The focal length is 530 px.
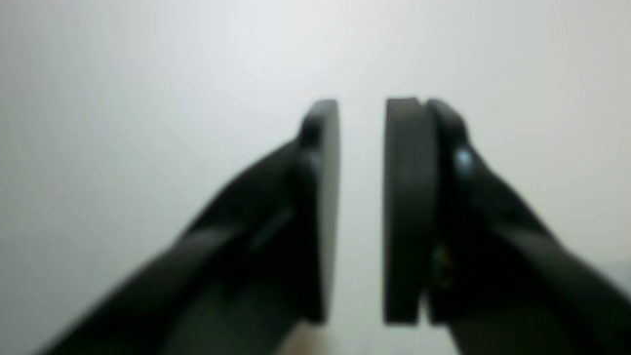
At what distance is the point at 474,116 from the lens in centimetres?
21.1

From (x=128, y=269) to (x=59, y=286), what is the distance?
2.1 cm

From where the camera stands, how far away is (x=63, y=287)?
180 mm

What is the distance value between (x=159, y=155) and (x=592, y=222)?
17.4 cm

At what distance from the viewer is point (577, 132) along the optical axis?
21.8cm

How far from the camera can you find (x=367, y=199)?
0.200 metres

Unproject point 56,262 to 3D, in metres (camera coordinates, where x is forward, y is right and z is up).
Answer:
(0.181, -0.083, -0.027)

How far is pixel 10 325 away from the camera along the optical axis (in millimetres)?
176

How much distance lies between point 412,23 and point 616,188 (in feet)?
0.371

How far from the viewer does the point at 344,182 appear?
0.200 metres

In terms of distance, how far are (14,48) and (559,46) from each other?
0.212 m

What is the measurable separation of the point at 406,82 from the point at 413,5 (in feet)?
0.111

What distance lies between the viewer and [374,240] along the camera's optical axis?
7.81 inches

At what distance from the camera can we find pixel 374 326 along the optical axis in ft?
0.635

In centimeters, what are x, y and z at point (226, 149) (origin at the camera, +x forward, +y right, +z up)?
(19.4, -3.1, 1.0)

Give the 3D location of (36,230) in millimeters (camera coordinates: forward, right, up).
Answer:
(182, -89, -17)

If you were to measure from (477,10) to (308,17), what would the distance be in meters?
0.073

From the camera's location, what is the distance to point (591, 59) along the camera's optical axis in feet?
0.736
